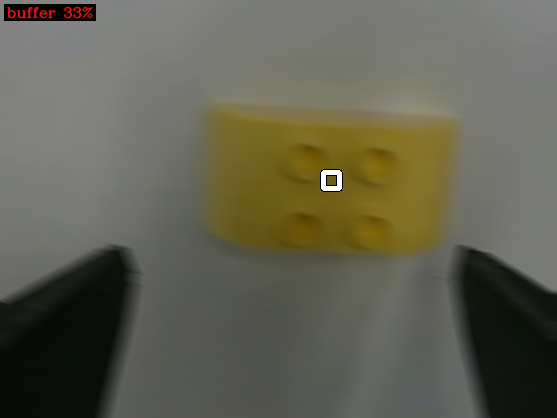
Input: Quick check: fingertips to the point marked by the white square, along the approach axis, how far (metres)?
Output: Approx. 0.015 metres.
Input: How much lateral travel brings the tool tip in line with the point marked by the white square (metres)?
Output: Right 0.009 metres.
